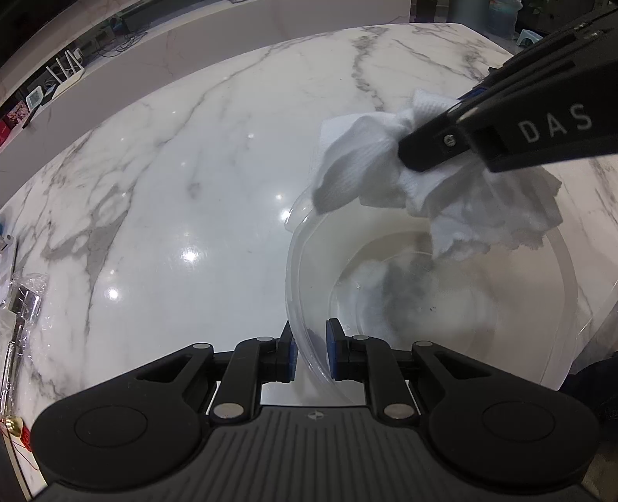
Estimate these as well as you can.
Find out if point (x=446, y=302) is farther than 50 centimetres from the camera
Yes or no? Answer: No
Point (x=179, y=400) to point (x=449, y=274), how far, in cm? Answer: Straight line: 20.3 centimetres.
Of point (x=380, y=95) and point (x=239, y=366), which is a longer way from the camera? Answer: Point (x=380, y=95).
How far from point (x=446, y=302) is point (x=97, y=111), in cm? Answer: They're about 160.5 centimetres apart.
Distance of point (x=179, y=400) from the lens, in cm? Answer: Depth: 6.0 centimetres.
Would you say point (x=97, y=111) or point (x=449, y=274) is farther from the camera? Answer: The farther one is point (x=97, y=111).
